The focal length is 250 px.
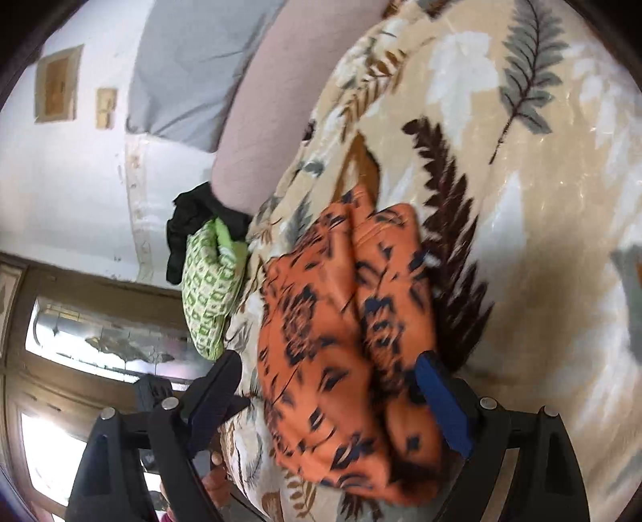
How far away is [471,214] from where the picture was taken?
0.437 ft

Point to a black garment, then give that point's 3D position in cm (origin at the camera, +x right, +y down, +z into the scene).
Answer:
[192, 224], at (-41.2, -18.0, 67.0)

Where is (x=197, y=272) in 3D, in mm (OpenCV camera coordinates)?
(-362, -28, 627)

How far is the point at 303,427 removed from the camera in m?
0.17

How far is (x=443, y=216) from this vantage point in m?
0.15

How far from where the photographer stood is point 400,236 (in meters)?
0.17

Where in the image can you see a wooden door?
[80,321]

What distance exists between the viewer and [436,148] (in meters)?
0.16

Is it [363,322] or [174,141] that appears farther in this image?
[174,141]

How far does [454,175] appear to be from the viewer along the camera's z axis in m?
0.15

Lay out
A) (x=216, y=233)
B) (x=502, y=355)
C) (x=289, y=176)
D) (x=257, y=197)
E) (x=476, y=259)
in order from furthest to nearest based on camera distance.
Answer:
(x=216, y=233) → (x=257, y=197) → (x=289, y=176) → (x=476, y=259) → (x=502, y=355)

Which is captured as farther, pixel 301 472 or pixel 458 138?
pixel 301 472

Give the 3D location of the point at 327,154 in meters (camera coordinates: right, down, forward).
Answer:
(0.002, -0.196, 0.343)

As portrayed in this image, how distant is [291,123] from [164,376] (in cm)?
130.3

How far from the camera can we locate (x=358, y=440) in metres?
0.12

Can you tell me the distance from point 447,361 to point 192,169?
96.5cm

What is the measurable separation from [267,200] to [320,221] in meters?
0.36

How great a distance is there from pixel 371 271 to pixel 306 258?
0.08m

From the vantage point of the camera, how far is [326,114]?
0.35 m
